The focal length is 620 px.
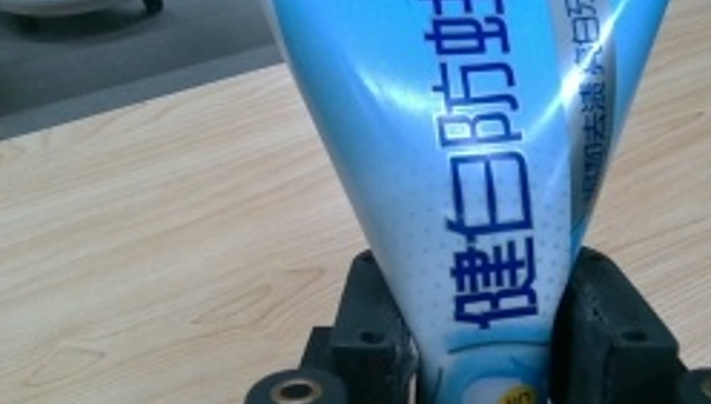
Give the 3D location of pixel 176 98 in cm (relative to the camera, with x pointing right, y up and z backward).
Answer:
(-11.2, 6.4, -41.2)

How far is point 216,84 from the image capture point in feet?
1.380

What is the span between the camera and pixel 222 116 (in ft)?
1.289

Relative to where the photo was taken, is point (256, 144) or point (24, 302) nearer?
point (24, 302)

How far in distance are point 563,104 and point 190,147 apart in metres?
0.317

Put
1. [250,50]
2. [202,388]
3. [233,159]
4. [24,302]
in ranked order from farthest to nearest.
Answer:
[250,50], [233,159], [24,302], [202,388]

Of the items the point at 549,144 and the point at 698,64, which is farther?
the point at 698,64

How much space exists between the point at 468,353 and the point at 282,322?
194 mm

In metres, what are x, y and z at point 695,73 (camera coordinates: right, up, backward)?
(0.217, 0.083, -0.386)

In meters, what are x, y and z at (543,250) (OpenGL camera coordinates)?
(0.025, -0.006, -0.079)

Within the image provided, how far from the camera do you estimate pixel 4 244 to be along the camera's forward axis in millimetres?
322

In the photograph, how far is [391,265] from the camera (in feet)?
0.272

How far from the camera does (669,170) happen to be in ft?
1.043

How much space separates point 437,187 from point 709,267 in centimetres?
24.2

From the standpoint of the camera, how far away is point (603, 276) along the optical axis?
3.46 inches

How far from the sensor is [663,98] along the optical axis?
36.7cm

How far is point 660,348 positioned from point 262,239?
0.251 metres

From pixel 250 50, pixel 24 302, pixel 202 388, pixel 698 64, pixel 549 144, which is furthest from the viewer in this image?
pixel 250 50

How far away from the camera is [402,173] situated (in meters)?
0.078

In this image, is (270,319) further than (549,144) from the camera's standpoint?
Yes

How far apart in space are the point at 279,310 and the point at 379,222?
20.0 centimetres

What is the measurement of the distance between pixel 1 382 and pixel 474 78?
0.257m

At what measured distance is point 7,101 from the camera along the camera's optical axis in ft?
5.344
